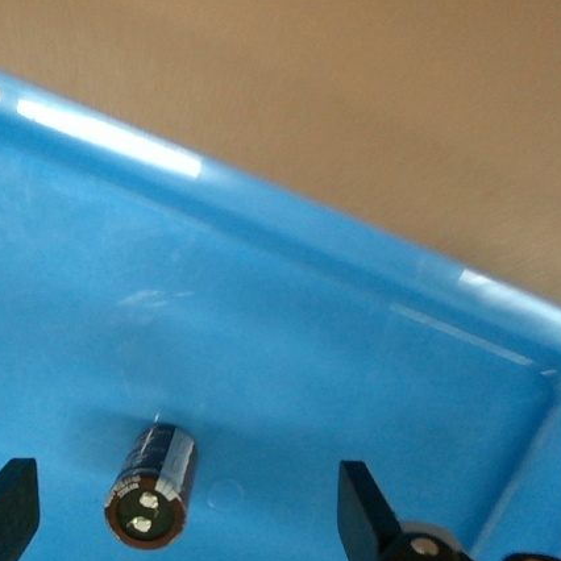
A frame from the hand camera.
### Along the approach direction, how far is the capacitor near <149, 485> past the fingertips? Measure in mm.
Roughly 20 mm.

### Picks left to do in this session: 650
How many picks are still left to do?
650 picks

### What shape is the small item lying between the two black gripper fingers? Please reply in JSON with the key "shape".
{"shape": "cylinder"}

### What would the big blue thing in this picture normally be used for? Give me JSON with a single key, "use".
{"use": "holding or carrying items"}

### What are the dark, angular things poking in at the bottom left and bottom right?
They look like the fingers of a gripper.

